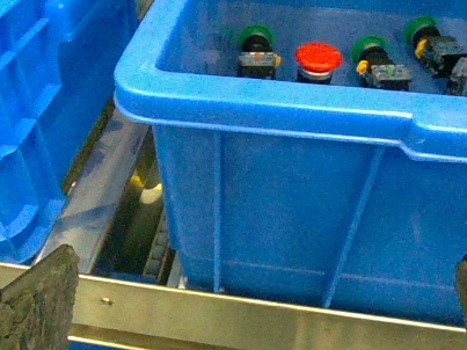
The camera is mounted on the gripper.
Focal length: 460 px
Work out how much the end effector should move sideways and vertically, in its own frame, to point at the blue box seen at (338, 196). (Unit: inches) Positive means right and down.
[+1.8, +2.0]
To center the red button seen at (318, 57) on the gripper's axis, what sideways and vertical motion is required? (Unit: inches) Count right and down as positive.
[+3.0, +2.1]
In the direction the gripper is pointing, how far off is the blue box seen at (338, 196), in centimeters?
9.9
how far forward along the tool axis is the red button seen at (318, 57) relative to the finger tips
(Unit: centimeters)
32.3
